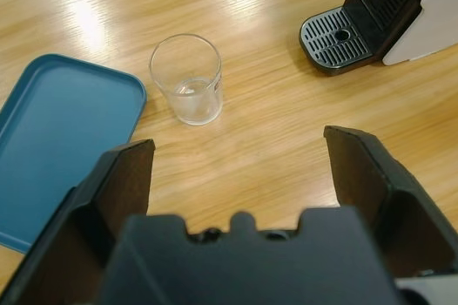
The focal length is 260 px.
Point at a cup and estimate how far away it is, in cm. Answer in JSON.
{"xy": [186, 64], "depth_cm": 33.2}
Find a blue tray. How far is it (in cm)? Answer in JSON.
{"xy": [70, 110], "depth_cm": 33.5}
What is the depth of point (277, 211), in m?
0.304
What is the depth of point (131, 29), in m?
0.369
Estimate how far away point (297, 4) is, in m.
0.381
